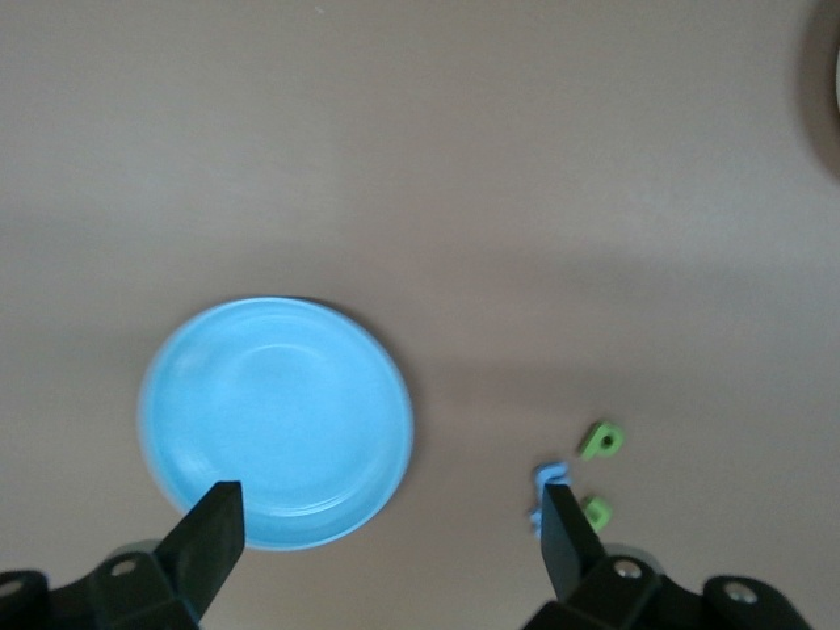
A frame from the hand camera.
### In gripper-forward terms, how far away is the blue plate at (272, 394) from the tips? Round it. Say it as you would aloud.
twenty-two centimetres

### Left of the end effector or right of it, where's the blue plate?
left

